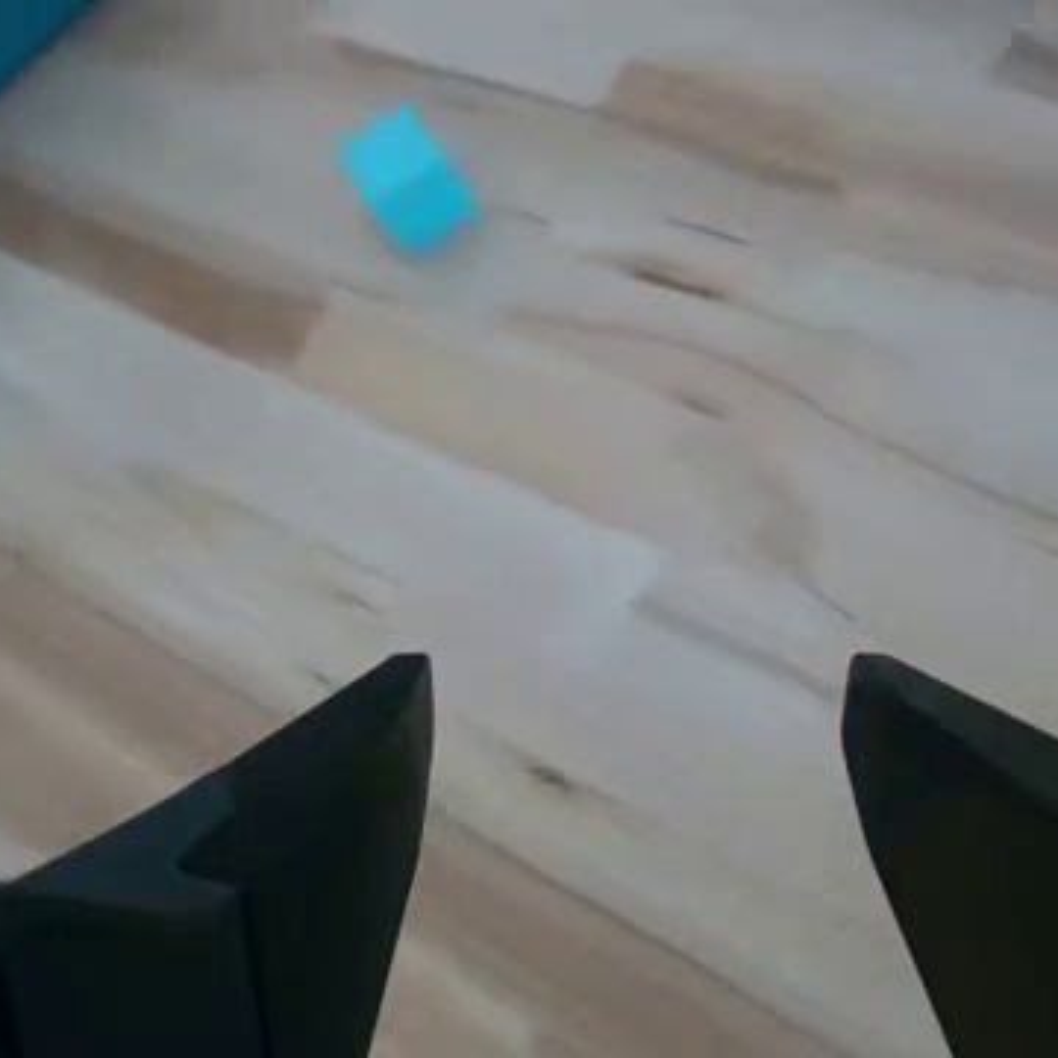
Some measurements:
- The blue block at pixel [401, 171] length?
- 43 mm
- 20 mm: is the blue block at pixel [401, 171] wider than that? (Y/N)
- Y
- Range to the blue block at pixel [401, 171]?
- 306 mm
